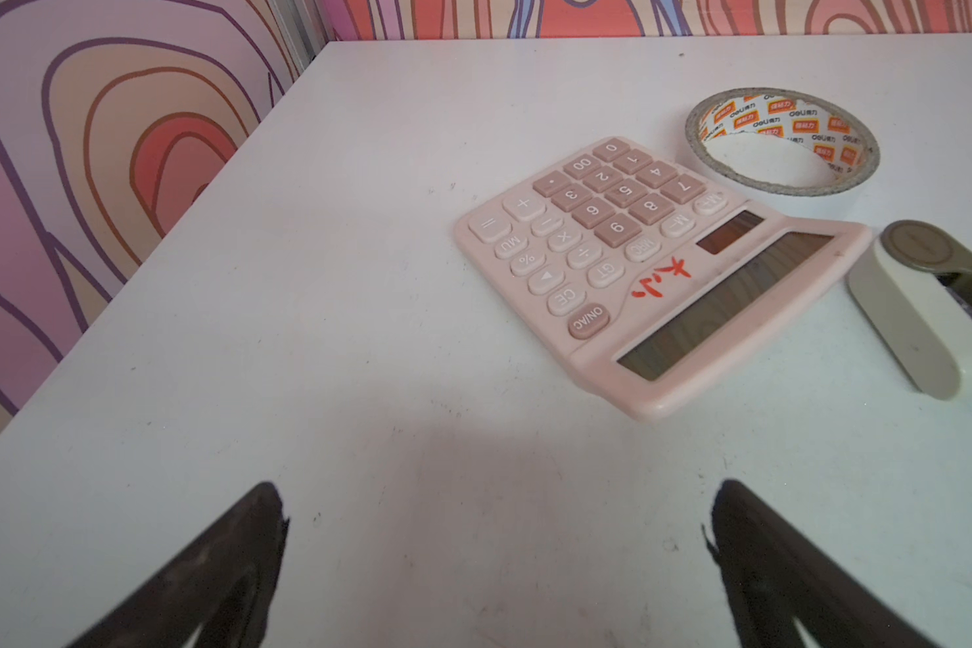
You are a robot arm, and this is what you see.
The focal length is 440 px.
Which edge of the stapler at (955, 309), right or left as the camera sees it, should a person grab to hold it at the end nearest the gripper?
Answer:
left
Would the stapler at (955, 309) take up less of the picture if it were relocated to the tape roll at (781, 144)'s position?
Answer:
yes
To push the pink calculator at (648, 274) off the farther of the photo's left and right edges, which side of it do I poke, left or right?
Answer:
right
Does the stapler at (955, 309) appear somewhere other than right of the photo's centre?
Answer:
no
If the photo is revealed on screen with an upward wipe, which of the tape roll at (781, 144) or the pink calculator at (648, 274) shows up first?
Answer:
the pink calculator
